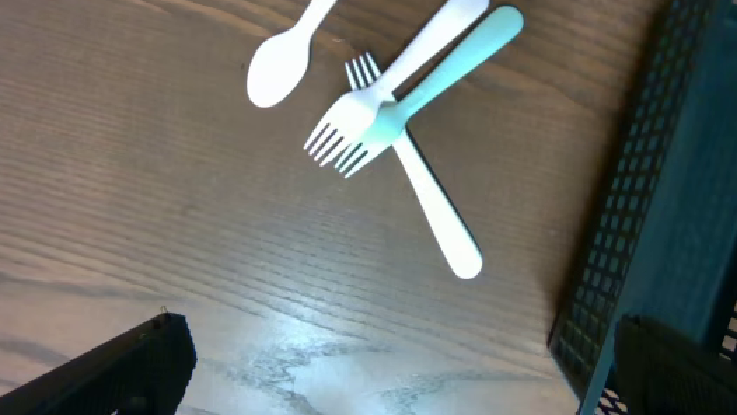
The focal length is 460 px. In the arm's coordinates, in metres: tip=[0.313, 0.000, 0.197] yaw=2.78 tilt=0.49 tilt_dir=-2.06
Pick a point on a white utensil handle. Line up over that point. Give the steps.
White utensil handle: at (453, 234)
Going straight down, the gripper lands at: (374, 237)
Offset right in the image ≈ 0.053 m
Offset up in the image ≈ 0.002 m
Image right, in the arm's axes = (cos(yaw), sin(yaw)) = (cos(2.78), sin(2.78)) = (-0.935, 0.354)
Image up, in the arm's axes = (-sin(yaw), cos(yaw)) = (-0.354, -0.935)
Move = offset right × image right + offset up × image up = 0.053 × (-0.935, 0.354) + 0.002 × (-0.354, -0.935) = (-0.050, 0.017) m
New position = tip + move = (0.313, 0.000) + (-0.050, 0.017) = (0.263, 0.017) m
Distance to move = √((-0.050)² + 0.017²) = 0.053 m
Lined up before moving (within 0.02 m)? 0.053 ≥ 0.02, so no
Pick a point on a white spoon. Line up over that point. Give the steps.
White spoon: at (278, 66)
Going straight down, the gripper lands at: (374, 237)
Offset right in the image ≈ -0.064 m
Offset up in the image ≈ 0.110 m
Image right, in the arm's axes = (cos(yaw), sin(yaw)) = (cos(2.78), sin(2.78)) = (-0.935, 0.354)
Image up, in the arm's axes = (-sin(yaw), cos(yaw)) = (-0.354, -0.935)
Move = offset right × image right + offset up × image up = -0.064 × (-0.935, 0.354) + 0.110 × (-0.354, -0.935) = (0.021, -0.126) m
New position = tip + move = (0.313, 0.000) + (0.021, -0.126) = (0.334, -0.126) m
Distance to move = √(0.021² + (-0.126)²) = 0.128 m
Lined up before moving (within 0.02 m)? 0.128 ≥ 0.02, so no
